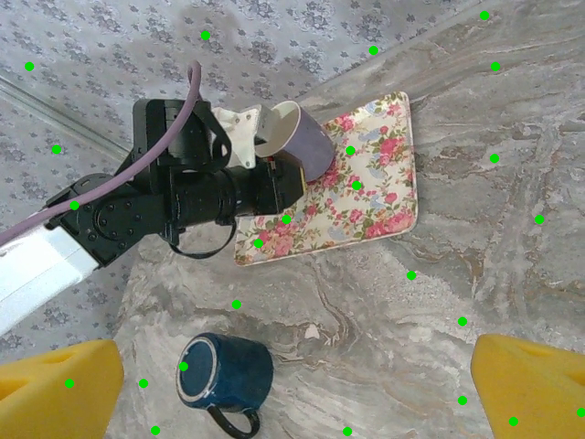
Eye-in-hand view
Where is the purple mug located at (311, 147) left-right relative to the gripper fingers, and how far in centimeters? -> 2.4 cm right
